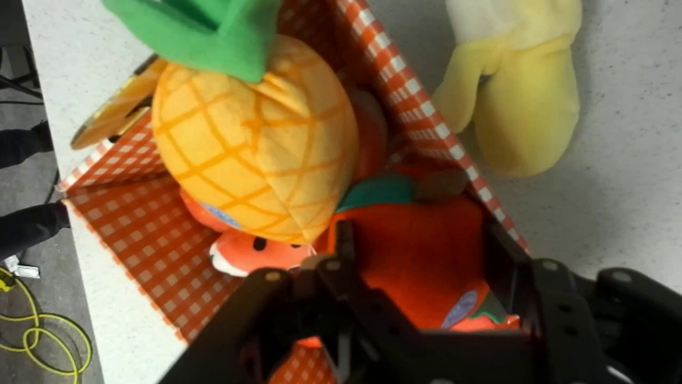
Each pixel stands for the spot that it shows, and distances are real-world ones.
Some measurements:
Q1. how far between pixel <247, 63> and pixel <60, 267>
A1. They're about 187.5 cm apart.

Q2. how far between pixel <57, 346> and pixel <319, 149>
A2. They're about 214.9 cm apart.

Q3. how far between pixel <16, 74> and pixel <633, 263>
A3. They're about 170.8 cm apart.

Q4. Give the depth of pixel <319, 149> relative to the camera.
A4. Looks like 14.4 cm.

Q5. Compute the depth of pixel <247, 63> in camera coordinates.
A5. Close to 12.8 cm.

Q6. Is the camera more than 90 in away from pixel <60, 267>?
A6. no

